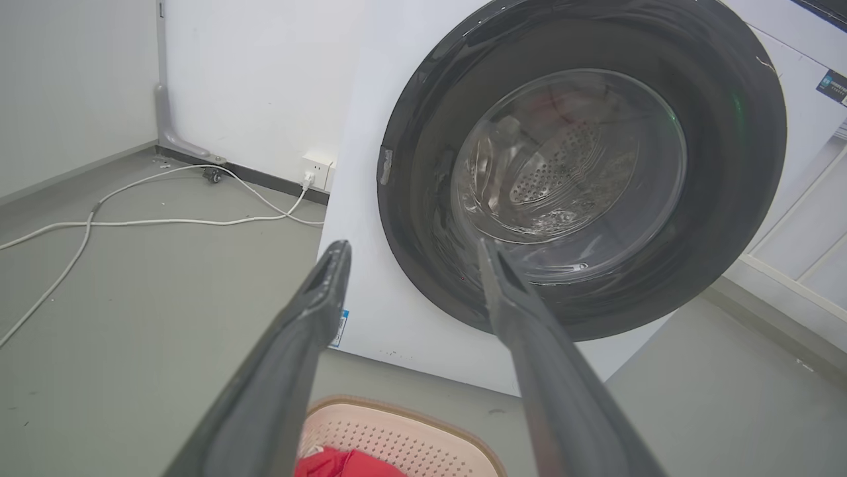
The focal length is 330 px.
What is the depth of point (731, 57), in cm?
30.8
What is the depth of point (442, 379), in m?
0.70
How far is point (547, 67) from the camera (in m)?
0.36
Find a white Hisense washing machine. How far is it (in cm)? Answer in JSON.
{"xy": [566, 130], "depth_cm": 43.8}
